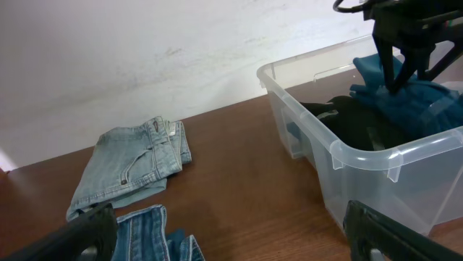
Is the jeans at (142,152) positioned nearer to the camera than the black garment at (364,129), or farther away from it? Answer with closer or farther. farther
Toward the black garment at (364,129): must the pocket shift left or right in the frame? right
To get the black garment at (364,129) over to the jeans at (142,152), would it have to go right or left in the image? left
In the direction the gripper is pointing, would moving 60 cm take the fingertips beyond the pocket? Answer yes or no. yes
